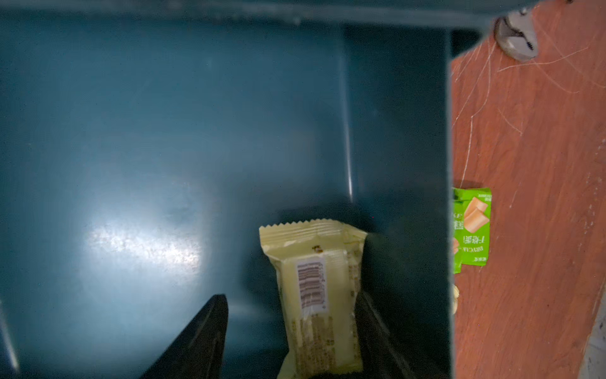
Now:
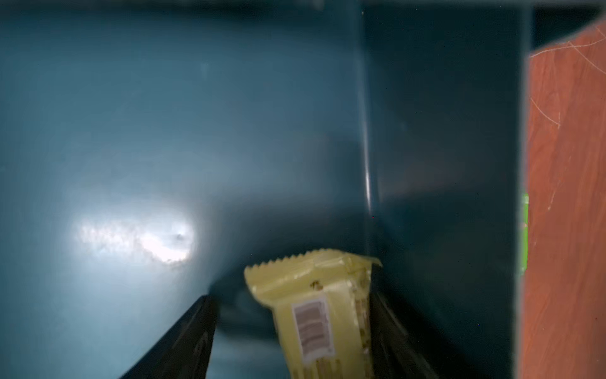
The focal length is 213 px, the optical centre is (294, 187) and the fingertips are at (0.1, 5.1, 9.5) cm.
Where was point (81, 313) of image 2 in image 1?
[95, 278]
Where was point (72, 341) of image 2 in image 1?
[86, 302]
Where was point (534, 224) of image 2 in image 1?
[497, 219]
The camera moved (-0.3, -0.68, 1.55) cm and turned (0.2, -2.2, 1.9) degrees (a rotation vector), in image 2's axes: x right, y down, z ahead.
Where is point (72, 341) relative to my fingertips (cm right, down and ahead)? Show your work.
Match in image 1: (86, 302)
Lens distortion: small
Without the rotation = (86, 302) rotated by (-0.2, 2.2, -1.9) degrees = (105, 305)
Parallax in y = 305 - 341 = -36 px
Pixels from centre = 305 - 187 = 118 px
Depth = (focal length * move down - pixels from centre * move ahead) / parallax = (213 * (-0.68) - 118 * 1.55) / (-36) = (-144.84 - 182.9) / (-36) = -327.74 / (-36) = 9.1 cm
Right of the camera ≈ -9.5 cm
Down from the camera ≈ 6.2 cm
Offset = (right, down, depth) - fingertips = (-9.5, 6.2, 9.1) - (0.1, 5.1, 9.5) = (-9.6, 1.1, -0.4) cm
Between the fingers? no
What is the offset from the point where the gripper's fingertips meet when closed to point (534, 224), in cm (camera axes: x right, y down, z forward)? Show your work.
Match in image 1: (497, 219)
Lens distortion: small
Without the rotation = (497, 219) rotated by (-0.2, 2.2, -1.9) degrees = (514, 214)
Parallax in x = 514 - 534 = -20 px
Pixels from centre = 514 - 294 = 220 px
Depth = (focal length * move right - pixels from centre * move ahead) / parallax = (213 * (-0.3) - 220 * 1.55) / (-20) = (-63.9 - 341) / (-20) = -404.9 / (-20) = 20.2 cm
Right of the camera ≈ 22.9 cm
Down from the camera ≈ 3.3 cm
Offset = (right, down, depth) - fingertips = (22.9, 3.3, 20.2) - (0.1, 5.1, 9.5) = (22.8, -1.8, 10.7) cm
Between the fingers? no
